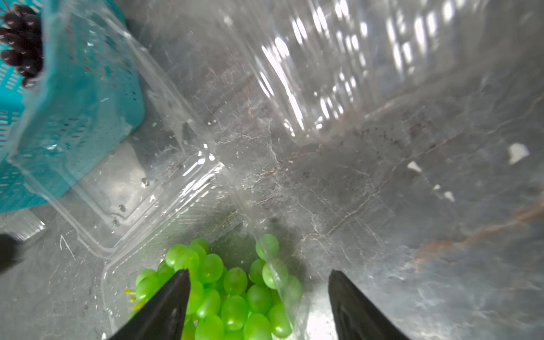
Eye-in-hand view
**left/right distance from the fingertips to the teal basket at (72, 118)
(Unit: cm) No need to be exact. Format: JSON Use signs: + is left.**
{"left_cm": 19}

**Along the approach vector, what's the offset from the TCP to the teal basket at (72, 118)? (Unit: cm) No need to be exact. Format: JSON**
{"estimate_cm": 12}

